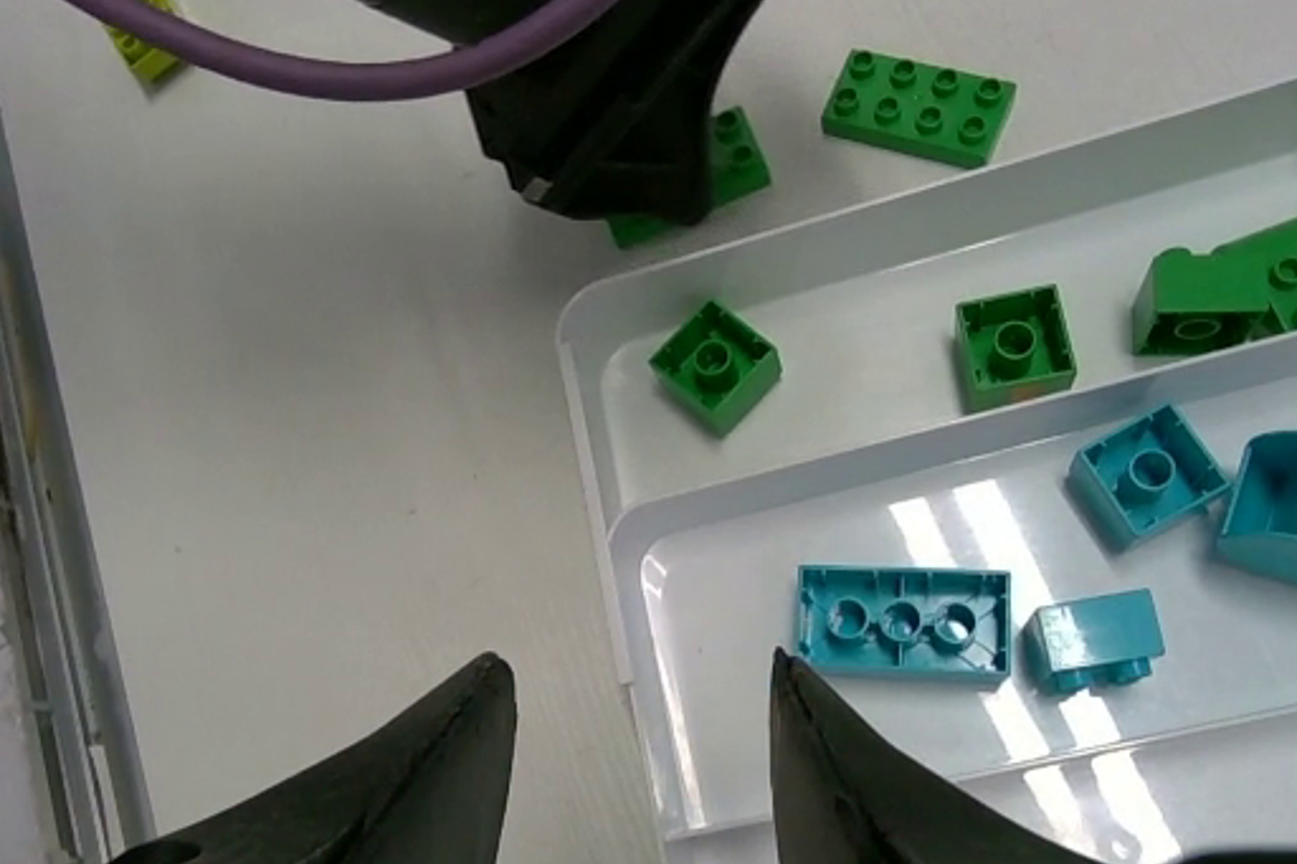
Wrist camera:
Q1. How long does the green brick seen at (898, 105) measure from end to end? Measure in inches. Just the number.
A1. 2.5

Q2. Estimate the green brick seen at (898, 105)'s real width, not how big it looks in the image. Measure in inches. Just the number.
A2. 1.4

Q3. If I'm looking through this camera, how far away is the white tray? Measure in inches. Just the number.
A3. 12.7

